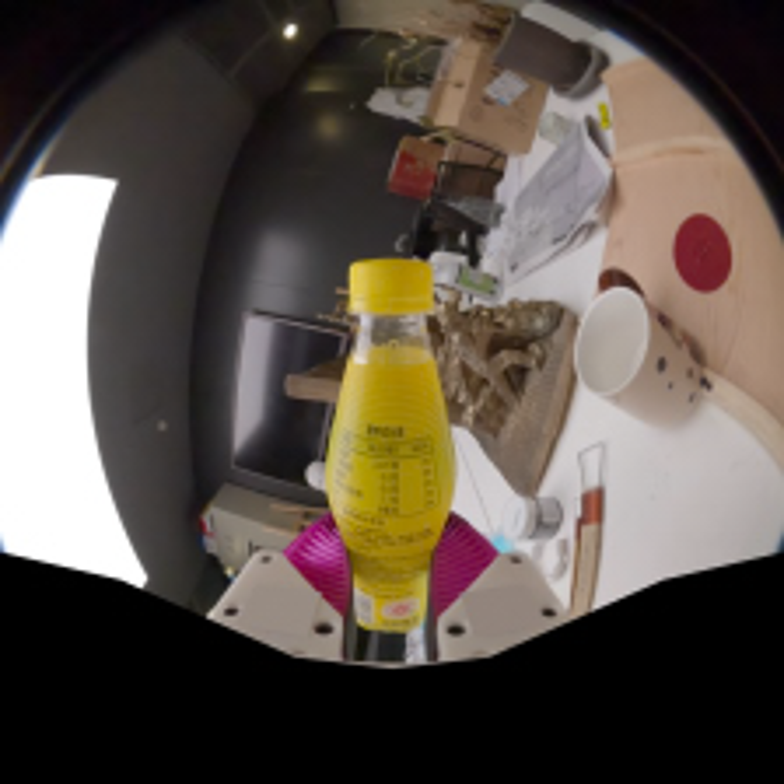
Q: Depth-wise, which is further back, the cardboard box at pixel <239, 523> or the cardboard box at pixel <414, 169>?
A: Farther: the cardboard box at pixel <239, 523>
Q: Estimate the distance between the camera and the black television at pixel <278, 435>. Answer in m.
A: About 2.610 m.
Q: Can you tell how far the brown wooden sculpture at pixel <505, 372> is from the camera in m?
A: Close to 0.445 m.
